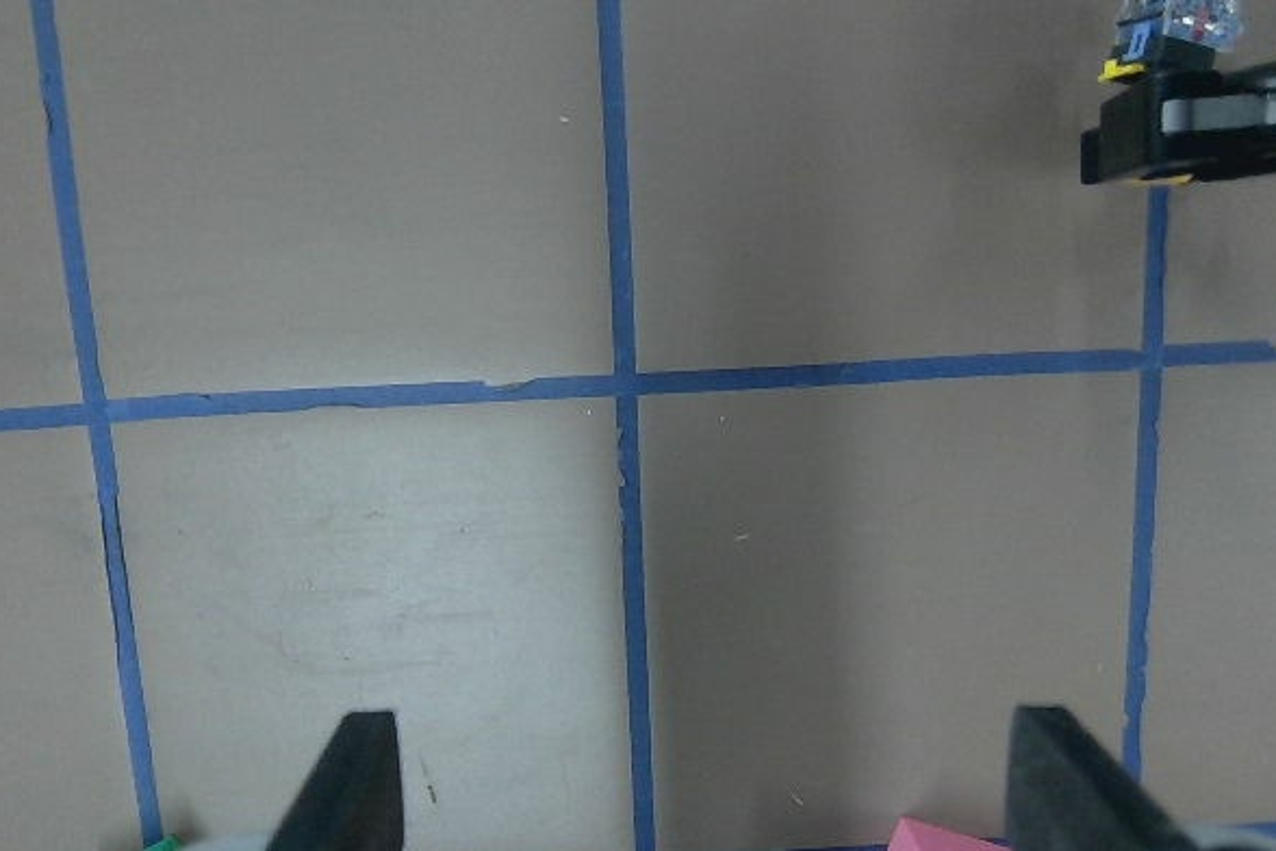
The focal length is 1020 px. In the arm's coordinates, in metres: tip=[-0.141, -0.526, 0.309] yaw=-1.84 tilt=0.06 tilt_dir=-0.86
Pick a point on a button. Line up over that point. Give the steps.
Button: pixel (1188, 9)
Spot straight below the gripper: (647, 465)
Error right in the image ≈ 0.184 m
Error up in the image ≈ 0.166 m
Image right, in the arm's axes = (cos(yaw), sin(yaw)) = (cos(-1.84), sin(-1.84)) = (-0.266, -0.964)
Image up, in the arm's axes = (-sin(yaw), cos(yaw)) = (0.964, -0.266)
Move = error right × image right + error up × image up = 0.184 × (-0.266, -0.964) + 0.166 × (0.964, -0.266) = (0.111, -0.222) m
New position = tip + move = (-0.141, -0.526) + (0.111, -0.222) = (-0.030, -0.748) m
Length of the move = √(0.111² + (-0.222)²) = 0.248 m
Lined up before moving (within 0.02 m)? 0.248 ≥ 0.02, so no
